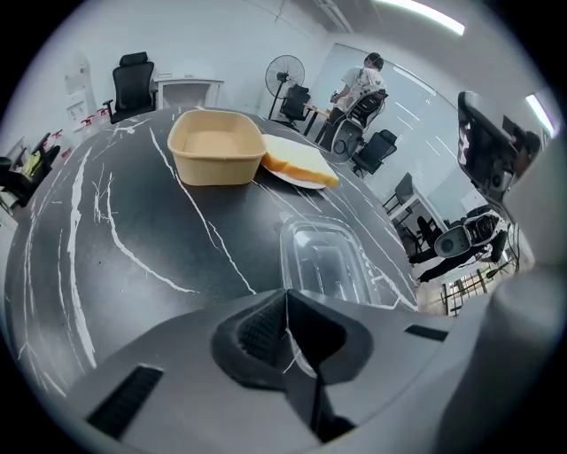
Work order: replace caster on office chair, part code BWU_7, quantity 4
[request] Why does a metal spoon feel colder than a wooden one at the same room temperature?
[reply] Metal conducts heat away from your hand faster than wood does.
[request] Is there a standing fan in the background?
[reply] Yes, a standing fan is near the back wall.
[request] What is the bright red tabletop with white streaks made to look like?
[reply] The tabletop is black, with a marble look.
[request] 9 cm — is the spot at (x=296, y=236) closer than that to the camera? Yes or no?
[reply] No.
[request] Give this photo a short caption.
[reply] Gripper over a dark table in an office
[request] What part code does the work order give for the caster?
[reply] The part code on the work order is BWU_7.
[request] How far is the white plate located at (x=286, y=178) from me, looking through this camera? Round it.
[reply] About 19 cm.
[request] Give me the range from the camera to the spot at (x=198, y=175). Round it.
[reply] About 12 cm.
